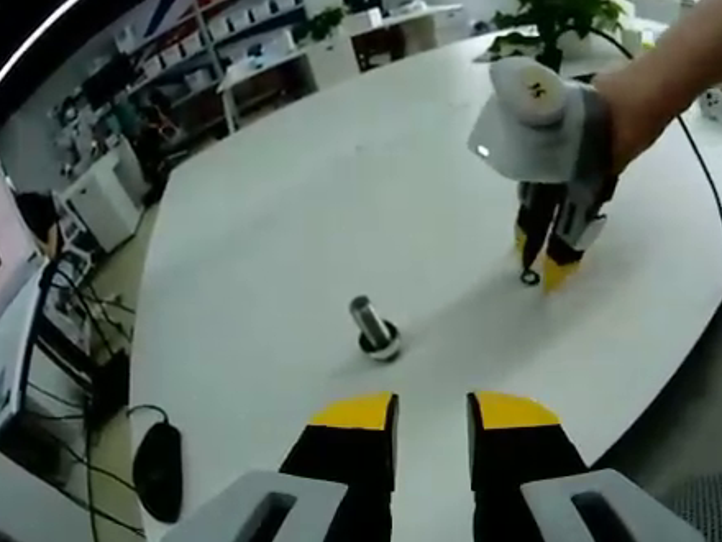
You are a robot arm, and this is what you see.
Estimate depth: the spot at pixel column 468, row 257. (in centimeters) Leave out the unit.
34.9
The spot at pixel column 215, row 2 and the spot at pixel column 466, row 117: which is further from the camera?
spot at pixel column 215, row 2
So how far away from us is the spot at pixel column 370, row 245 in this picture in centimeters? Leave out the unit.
41.6
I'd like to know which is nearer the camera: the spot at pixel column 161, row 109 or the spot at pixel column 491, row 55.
spot at pixel column 491, row 55
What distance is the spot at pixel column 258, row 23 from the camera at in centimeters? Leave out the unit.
383.1
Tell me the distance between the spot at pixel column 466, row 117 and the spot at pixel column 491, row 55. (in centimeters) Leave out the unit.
33.0
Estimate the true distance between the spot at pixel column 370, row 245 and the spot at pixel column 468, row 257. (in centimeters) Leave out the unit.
12.2
